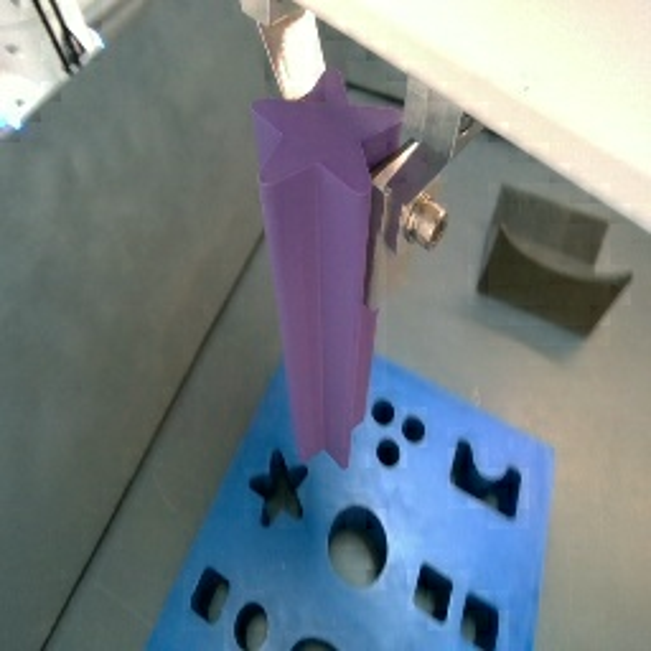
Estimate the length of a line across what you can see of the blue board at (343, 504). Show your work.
Physical span ≈ 25.0 cm
Edge pixels: (214, 504), (548, 504)
Span in the image = 548 − 214 = 334 px
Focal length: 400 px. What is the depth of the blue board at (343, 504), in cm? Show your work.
Depth = focal length × physical span / span in the image = 400 × 25.0 / 334 = 29.9 cm
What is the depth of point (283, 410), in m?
0.332
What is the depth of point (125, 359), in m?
0.356
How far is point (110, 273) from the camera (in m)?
0.353
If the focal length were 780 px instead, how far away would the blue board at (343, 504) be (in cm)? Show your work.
Depth = focal length × physical span / span in the image = 780 × 25.0 / 334 = 58.4 cm
